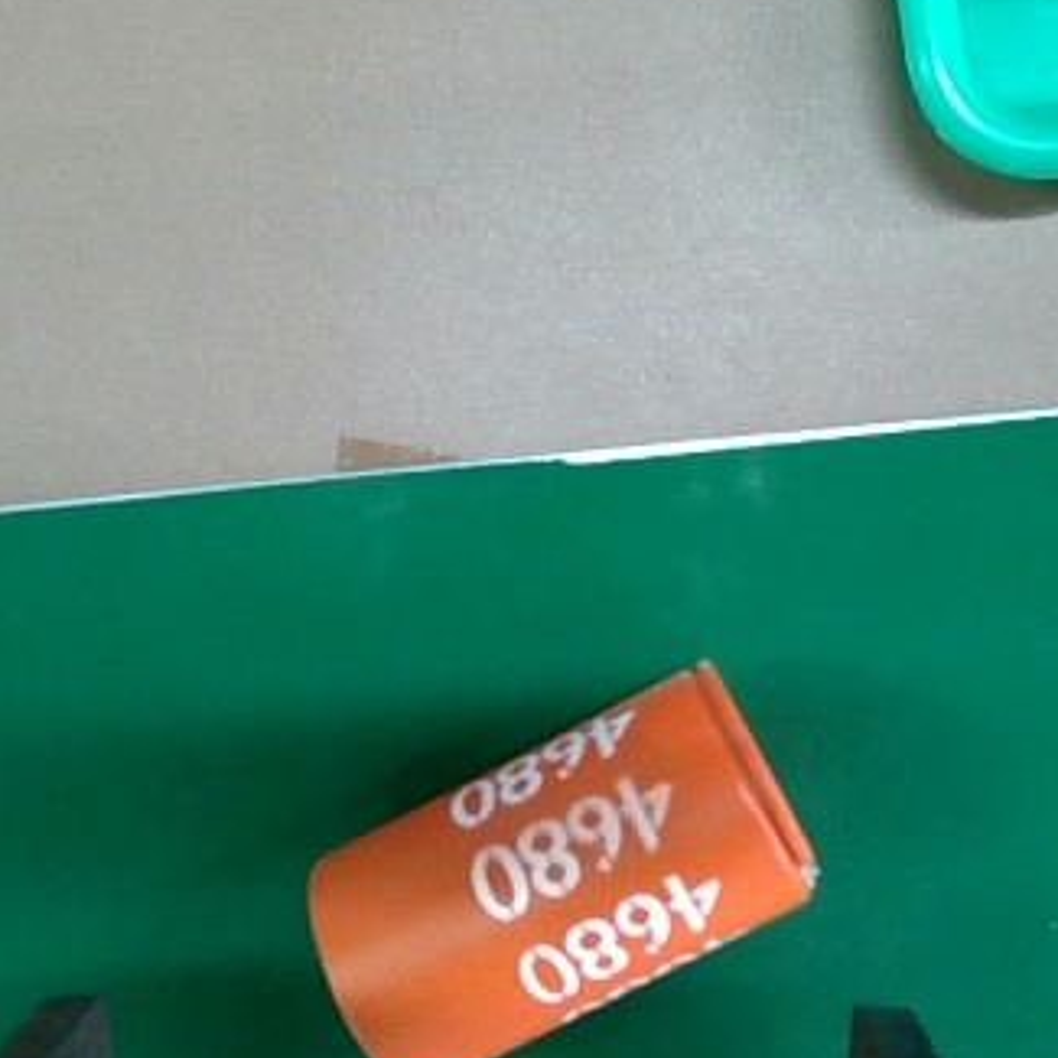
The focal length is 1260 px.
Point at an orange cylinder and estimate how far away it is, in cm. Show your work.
Position in the image: (620, 851)
Endpoints: (338, 996), (769, 774)
Apparent span = sqrt((769 - 338)**2 + (996 - 774)**2) = 485 px
True span ~ 7.3 cm
Distance from the camera = focal length * true span / apparent span = 1260 * 7.3 / 485 = 19.0 cm
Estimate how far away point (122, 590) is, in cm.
23.4
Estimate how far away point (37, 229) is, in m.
0.30
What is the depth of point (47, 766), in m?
0.24
